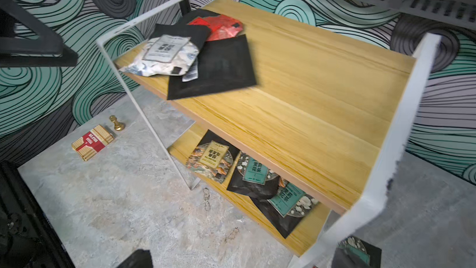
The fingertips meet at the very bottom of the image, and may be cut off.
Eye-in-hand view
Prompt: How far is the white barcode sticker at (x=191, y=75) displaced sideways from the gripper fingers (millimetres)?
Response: left 51

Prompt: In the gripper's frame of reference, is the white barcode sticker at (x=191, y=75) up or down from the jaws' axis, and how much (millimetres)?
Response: up 59

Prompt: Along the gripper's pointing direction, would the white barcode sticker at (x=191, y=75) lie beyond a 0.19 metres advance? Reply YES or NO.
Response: NO.

